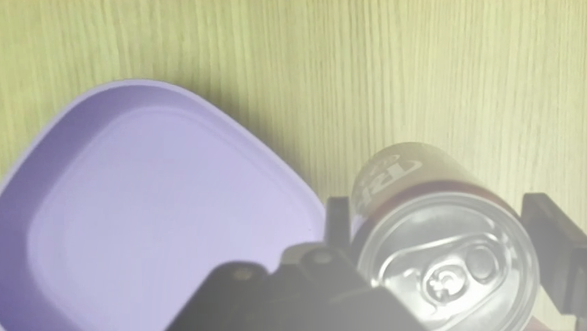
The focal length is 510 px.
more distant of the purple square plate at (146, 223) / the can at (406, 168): The purple square plate.
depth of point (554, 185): 305 mm.
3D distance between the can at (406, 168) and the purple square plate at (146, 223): 201 mm.
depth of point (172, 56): 309 mm.
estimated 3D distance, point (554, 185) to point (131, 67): 268 mm.
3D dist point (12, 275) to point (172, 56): 164 mm.
